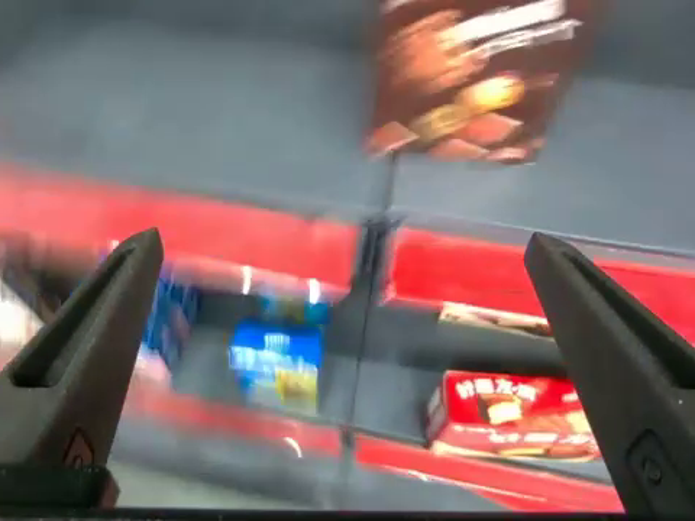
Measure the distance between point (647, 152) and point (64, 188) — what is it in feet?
1.054

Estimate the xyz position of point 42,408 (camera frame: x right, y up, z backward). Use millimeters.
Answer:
(-46, -23, -68)

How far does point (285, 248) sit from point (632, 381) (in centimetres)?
18.7

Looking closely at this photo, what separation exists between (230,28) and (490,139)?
0.696 ft

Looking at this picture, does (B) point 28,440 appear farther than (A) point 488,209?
No

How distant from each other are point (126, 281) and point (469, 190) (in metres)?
0.191

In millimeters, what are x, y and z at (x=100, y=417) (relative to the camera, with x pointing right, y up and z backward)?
(-45, -29, -84)

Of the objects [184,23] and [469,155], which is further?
[184,23]

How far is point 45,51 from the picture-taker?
12.48 inches

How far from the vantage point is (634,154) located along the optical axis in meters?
0.264

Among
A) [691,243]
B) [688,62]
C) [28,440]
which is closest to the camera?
[28,440]

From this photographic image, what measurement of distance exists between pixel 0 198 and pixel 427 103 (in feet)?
0.818

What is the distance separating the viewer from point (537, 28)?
0.665ft

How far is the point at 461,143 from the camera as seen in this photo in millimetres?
251

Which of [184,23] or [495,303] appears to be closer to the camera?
[495,303]

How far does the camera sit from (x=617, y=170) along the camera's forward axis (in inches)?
10.15

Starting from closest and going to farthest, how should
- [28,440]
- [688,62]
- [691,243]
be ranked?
[28,440], [691,243], [688,62]

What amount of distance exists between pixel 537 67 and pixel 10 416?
0.228 m

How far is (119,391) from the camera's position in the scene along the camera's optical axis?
0.305 ft

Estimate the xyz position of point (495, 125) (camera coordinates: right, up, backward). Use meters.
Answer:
(0.073, 0.067, -0.241)

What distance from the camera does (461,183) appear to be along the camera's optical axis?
250mm

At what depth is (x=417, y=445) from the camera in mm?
612

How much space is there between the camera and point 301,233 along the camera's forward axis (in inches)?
9.60
